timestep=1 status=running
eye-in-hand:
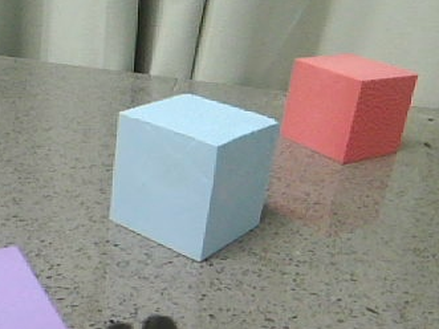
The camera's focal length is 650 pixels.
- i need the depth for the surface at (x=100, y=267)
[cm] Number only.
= 30.2
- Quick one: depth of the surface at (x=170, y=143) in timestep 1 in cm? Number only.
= 31.3
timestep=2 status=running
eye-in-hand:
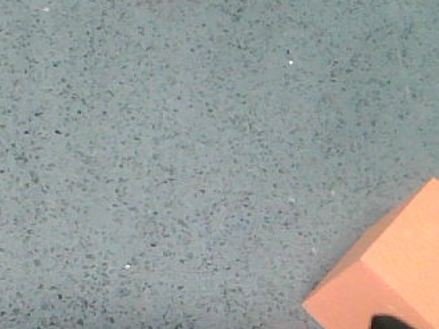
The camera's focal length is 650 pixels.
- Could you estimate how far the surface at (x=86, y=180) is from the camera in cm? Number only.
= 31.9
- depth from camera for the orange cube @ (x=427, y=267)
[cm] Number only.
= 27.7
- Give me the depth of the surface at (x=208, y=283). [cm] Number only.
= 31.2
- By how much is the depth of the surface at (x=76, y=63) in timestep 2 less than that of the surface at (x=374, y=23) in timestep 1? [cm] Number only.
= 28.6
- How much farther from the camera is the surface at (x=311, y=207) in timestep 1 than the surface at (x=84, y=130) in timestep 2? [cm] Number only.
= 6.4
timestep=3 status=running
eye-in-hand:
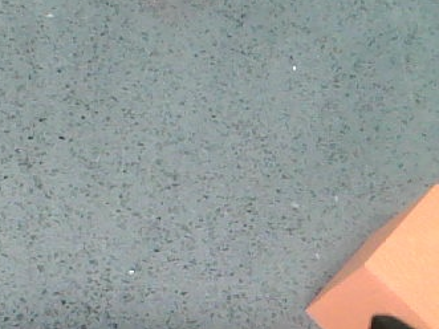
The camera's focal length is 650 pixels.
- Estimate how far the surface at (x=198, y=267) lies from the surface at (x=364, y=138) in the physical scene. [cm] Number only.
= 13.3
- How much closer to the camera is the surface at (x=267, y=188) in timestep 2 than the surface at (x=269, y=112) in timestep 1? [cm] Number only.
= 21.7
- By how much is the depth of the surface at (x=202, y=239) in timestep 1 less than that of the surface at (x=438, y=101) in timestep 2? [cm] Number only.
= 10.2
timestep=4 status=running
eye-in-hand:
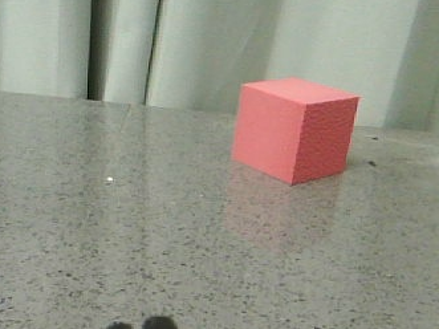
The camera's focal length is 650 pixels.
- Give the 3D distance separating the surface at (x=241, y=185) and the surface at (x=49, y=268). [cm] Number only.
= 18.0
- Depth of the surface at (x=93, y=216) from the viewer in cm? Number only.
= 38.5
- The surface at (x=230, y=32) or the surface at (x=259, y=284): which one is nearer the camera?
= surface at (x=259, y=284)
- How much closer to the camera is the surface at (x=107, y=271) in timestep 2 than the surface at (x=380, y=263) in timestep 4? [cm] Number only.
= 7.9
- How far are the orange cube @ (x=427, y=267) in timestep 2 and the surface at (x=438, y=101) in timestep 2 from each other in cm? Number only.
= 16.8
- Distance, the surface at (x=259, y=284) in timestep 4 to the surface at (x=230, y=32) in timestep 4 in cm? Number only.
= 35.3
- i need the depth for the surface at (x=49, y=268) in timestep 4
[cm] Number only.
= 32.2
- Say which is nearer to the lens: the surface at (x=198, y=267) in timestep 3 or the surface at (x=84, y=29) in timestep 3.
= surface at (x=198, y=267) in timestep 3
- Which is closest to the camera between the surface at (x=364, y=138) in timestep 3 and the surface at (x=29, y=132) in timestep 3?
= surface at (x=29, y=132) in timestep 3
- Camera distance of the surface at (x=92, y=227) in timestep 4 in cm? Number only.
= 37.2
